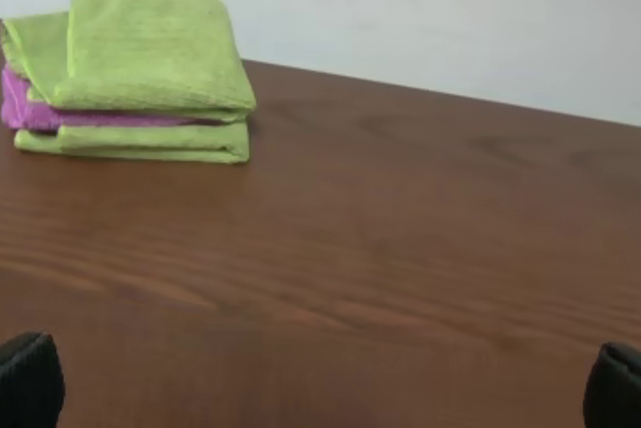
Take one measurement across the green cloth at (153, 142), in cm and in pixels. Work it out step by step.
Real size ≈ 16.3 cm
Edge pixels: (15, 142), (248, 142)
Size in the image = 248 - 15 = 233 px
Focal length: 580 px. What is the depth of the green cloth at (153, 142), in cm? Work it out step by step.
Depth = focal length * real size / size in the image = 580 * 16.3 / 233 = 40.6 cm
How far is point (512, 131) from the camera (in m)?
0.572
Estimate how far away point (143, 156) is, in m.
0.426
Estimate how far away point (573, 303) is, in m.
0.370
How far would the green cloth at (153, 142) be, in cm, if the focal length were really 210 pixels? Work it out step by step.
Depth = focal length * real size / size in the image = 210 * 16.3 / 233 = 14.7 cm
